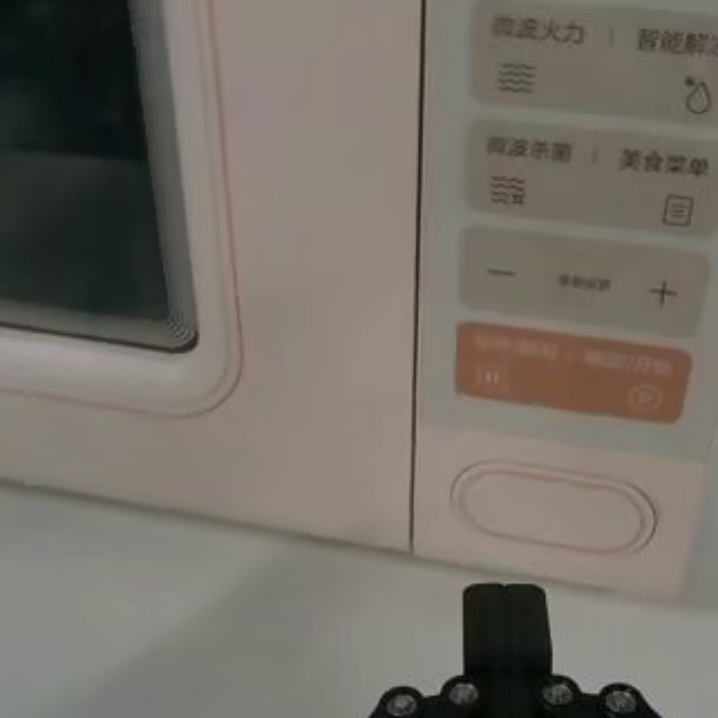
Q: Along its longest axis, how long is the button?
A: 2.3 in
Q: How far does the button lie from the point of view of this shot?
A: 9.8 in
